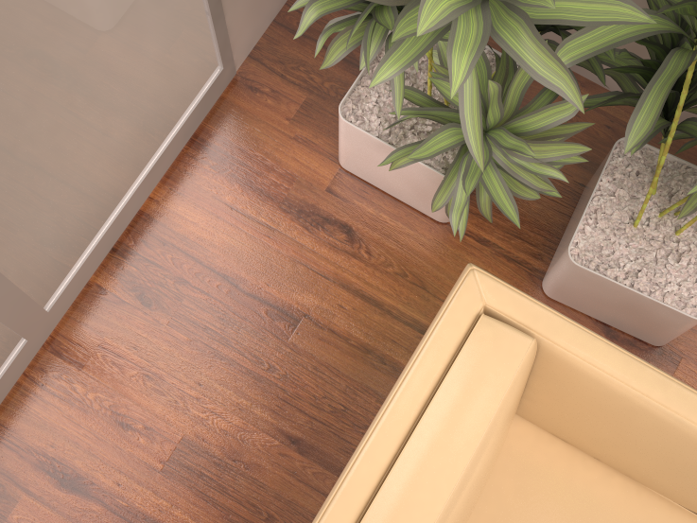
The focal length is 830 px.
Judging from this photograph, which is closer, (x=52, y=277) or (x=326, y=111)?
(x=52, y=277)

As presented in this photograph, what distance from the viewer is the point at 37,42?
70.9 inches

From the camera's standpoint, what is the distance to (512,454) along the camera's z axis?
2013mm

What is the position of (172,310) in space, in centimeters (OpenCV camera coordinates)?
(-53, 15, 254)

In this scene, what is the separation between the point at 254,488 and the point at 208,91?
1223 millimetres

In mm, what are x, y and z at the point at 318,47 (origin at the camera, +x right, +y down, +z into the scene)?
(-64, -454, 1852)

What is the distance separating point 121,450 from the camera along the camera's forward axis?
7.85 feet

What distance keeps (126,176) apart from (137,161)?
0.19 ft

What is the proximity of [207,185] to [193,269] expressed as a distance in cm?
28

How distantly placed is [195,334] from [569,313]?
3.75 ft

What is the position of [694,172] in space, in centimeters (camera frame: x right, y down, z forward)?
(98, -25, 239)

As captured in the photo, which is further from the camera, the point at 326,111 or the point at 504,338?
the point at 326,111

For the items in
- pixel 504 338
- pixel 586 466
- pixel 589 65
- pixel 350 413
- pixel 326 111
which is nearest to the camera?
pixel 504 338

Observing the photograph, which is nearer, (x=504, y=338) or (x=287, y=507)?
(x=504, y=338)

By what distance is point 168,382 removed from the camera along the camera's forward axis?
2.46 metres

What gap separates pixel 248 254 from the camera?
102 inches

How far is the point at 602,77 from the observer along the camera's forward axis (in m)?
2.17

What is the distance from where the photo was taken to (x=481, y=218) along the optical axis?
105 inches

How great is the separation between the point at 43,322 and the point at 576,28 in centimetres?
164

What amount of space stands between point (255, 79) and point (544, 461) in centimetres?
155

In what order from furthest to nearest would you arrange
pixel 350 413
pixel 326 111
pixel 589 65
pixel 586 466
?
pixel 326 111, pixel 350 413, pixel 589 65, pixel 586 466

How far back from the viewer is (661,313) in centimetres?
230

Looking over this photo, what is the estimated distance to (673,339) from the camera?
244cm
